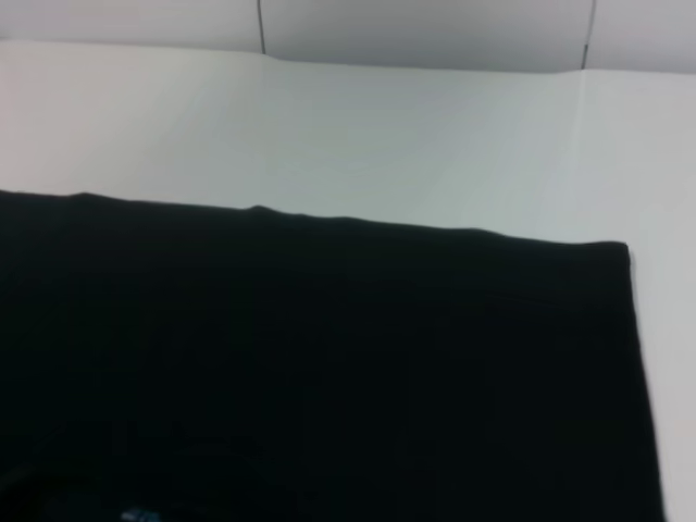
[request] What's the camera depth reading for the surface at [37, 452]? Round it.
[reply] Approximately 0.33 m
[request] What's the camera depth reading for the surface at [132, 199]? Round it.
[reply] Approximately 0.56 m
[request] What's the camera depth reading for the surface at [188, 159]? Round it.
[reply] Approximately 0.62 m
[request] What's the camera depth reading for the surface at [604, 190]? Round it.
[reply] Approximately 0.55 m
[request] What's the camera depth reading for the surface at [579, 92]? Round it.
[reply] Approximately 0.73 m
